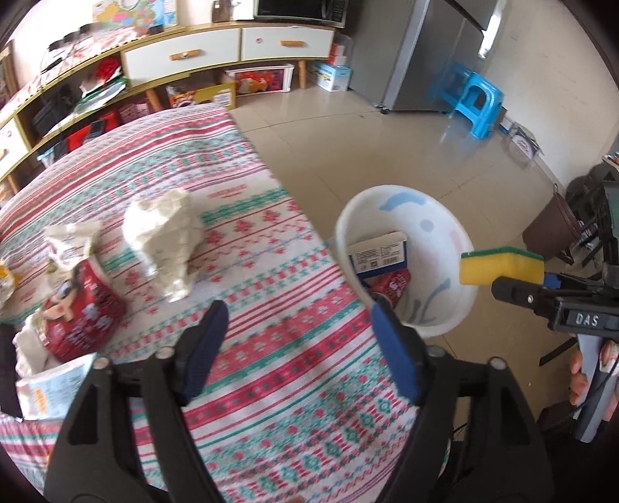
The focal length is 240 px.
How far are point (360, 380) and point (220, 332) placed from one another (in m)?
0.119

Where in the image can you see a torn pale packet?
(72,240)

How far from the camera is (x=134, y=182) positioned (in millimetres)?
218

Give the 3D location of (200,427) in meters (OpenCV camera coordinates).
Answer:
(-0.067, 0.125, 0.115)

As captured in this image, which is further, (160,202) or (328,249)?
(328,249)

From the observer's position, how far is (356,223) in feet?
0.936

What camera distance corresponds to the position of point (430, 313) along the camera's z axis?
11.28 inches

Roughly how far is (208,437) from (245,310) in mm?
101

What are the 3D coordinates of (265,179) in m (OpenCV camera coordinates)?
(-0.037, -0.070, 0.250)

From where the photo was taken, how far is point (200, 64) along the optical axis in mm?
702

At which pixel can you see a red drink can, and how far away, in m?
(394, 286), 0.334 m

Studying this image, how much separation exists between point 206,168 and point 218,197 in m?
0.049

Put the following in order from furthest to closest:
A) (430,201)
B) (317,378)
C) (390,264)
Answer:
(390,264) → (430,201) → (317,378)

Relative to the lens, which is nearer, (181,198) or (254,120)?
(181,198)

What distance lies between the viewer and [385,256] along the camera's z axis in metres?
0.345

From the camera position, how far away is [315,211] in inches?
25.49

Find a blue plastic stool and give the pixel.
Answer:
[478, 105]

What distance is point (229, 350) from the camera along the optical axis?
150mm

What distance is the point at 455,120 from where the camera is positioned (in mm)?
1343

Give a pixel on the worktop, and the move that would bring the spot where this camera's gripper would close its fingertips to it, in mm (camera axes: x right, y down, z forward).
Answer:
(248, 387), offset (-34, 63, 7)

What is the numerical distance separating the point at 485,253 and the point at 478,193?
1015mm
